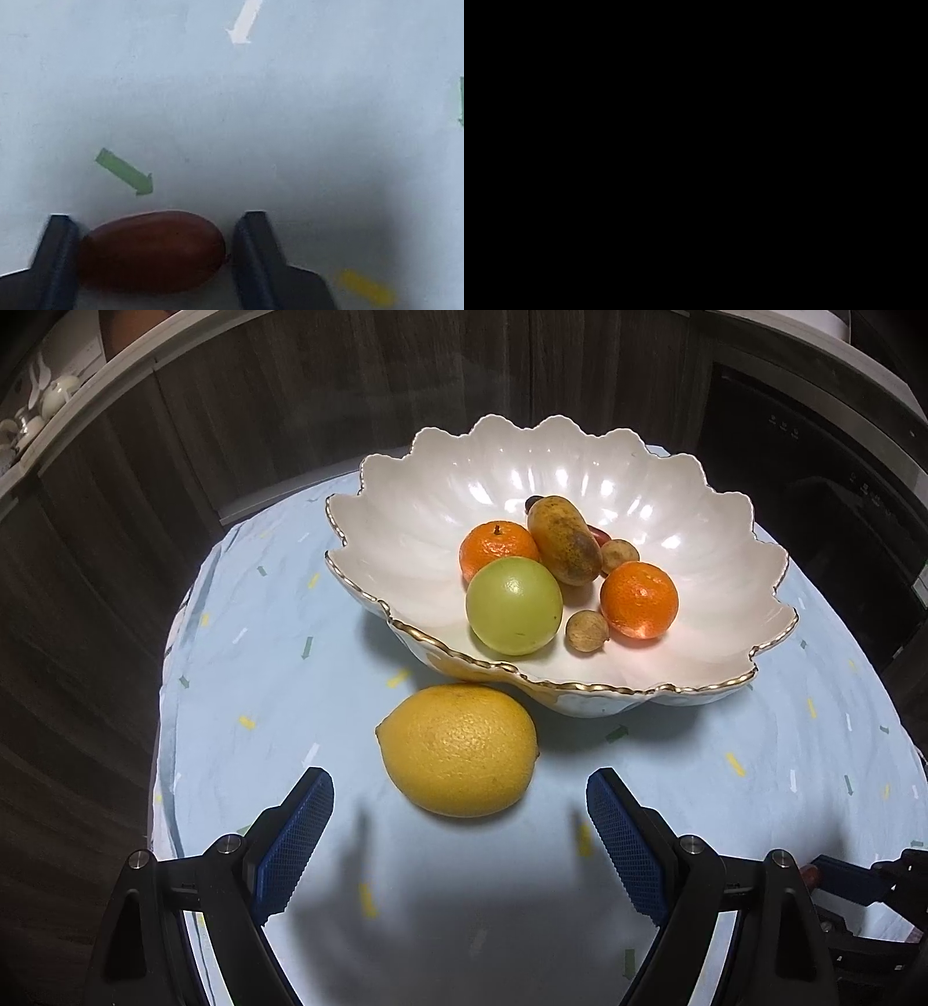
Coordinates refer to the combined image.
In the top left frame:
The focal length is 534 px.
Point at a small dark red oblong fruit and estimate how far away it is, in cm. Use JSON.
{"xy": [153, 253], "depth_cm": 11.2}
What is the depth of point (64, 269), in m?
0.105
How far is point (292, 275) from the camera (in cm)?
9.6
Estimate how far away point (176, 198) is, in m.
0.128
